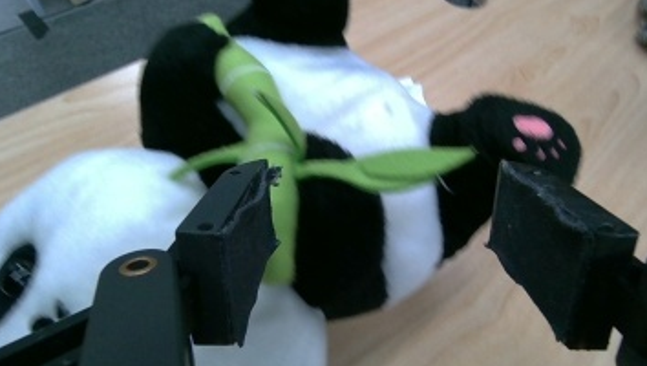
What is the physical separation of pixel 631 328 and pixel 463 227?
97mm

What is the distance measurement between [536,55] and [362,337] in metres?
0.279

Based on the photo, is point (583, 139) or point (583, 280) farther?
point (583, 139)

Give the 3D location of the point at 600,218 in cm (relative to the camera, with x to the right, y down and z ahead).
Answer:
(5.0, 0.6, 6.8)

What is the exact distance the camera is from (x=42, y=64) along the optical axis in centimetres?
116.6

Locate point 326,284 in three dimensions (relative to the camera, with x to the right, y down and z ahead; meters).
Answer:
(0.001, 0.036, 0.143)

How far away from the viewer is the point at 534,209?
8.1 centimetres

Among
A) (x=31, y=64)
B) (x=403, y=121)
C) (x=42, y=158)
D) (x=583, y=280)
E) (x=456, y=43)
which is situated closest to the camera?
(x=583, y=280)

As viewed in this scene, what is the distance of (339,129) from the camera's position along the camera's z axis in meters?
0.157

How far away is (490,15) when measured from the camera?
35.6 centimetres

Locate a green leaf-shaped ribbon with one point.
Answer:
[267,147]

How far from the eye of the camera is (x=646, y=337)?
0.060 meters

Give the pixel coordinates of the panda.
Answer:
(322, 191)

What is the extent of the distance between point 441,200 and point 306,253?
0.057 metres

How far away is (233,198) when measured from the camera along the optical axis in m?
0.080

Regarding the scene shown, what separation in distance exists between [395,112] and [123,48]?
1.286m

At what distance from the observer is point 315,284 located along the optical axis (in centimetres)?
14.3

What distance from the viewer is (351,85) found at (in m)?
0.168

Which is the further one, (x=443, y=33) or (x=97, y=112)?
(x=443, y=33)
